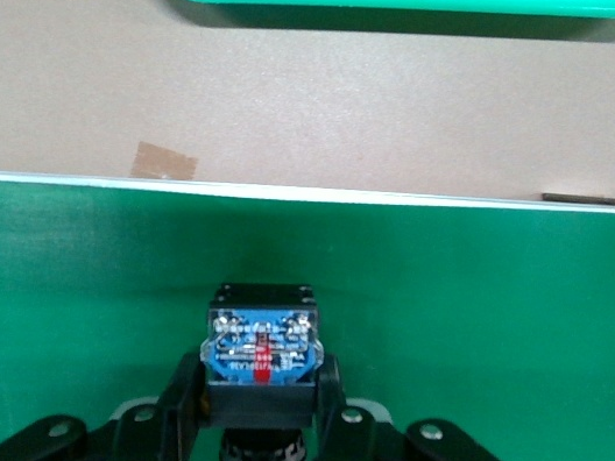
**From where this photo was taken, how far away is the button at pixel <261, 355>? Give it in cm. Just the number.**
13.8

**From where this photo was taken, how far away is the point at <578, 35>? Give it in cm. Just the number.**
21.9

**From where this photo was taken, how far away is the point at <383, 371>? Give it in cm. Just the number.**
16.4

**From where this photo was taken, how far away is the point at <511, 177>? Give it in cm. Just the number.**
22.7

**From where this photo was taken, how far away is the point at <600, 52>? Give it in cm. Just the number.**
22.1

